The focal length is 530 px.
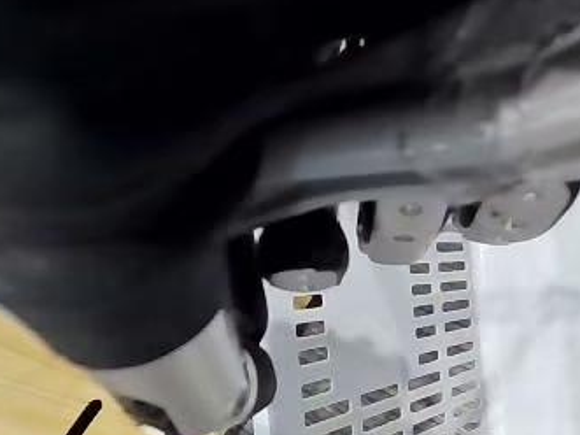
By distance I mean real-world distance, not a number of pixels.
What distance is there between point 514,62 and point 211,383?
0.07m

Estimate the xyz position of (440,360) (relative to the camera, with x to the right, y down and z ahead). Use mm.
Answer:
(90, 85, 306)

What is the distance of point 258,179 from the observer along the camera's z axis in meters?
0.07

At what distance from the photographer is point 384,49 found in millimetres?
66

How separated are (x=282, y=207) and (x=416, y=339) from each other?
241 mm

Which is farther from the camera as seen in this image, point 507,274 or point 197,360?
point 507,274

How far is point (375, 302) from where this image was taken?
0.907ft

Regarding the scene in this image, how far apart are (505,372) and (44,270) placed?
324mm

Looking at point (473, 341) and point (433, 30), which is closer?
point (433, 30)

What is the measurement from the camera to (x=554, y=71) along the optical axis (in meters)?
0.05

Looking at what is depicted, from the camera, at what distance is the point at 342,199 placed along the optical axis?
0.07m

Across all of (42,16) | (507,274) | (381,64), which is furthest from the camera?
(507,274)

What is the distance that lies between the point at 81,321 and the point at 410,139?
1.87 inches

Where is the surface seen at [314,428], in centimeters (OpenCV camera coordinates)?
(1.2, 10.1, 24.2)

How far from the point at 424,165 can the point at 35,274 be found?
47mm

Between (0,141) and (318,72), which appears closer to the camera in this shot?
(0,141)

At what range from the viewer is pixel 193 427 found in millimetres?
97

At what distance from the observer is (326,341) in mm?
253

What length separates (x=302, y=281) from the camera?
118 millimetres

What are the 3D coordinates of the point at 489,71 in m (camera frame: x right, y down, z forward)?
(0.021, -0.015, 0.058)

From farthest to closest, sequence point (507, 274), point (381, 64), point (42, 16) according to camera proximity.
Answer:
point (507, 274) → point (381, 64) → point (42, 16)

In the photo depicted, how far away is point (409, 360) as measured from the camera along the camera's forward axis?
28.9cm

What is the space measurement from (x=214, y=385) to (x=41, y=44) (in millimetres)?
62
